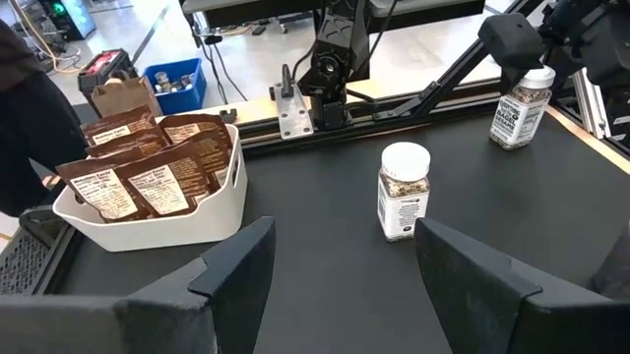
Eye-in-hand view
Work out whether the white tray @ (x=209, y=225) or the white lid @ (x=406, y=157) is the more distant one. the white tray
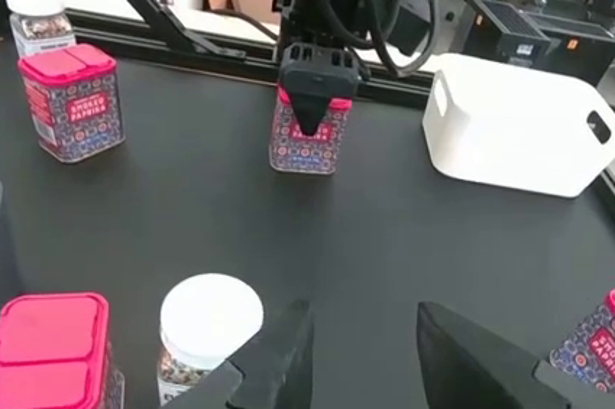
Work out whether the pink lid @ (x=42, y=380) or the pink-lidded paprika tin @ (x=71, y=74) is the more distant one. the pink-lidded paprika tin
